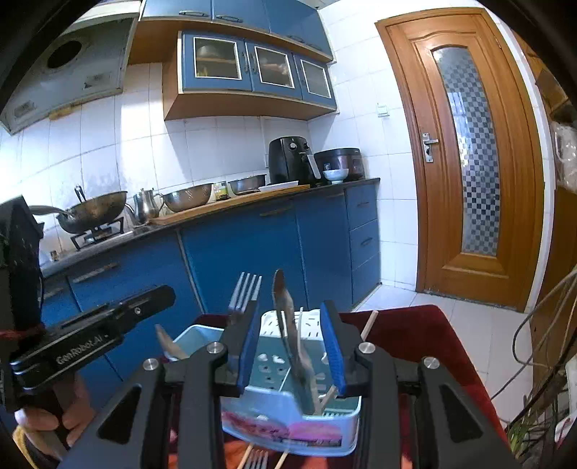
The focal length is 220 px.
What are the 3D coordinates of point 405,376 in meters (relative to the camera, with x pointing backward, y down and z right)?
(-0.064, 0.047, 0.043)

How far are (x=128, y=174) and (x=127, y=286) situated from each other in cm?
66.4

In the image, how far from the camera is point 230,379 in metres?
0.066

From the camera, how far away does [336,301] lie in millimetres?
1205

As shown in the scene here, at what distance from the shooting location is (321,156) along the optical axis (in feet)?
4.248

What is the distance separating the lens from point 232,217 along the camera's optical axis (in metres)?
0.712

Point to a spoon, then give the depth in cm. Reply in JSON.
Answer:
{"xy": [285, 306], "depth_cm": 18.1}

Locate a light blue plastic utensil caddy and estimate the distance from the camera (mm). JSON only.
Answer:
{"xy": [289, 415], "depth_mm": 142}

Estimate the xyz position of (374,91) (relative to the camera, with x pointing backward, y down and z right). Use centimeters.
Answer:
(-111.0, -105.5, 56.8)

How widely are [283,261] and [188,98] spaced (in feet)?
2.817

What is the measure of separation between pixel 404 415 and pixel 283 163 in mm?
1148

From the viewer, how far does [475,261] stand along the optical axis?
3.302ft

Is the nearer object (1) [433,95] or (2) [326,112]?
(1) [433,95]

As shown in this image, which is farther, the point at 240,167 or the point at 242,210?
the point at 240,167

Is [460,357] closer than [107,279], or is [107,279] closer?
[460,357]

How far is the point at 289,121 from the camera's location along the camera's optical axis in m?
1.454

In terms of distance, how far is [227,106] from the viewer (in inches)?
38.86

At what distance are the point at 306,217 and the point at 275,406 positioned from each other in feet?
2.824

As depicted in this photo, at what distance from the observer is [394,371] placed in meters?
0.062
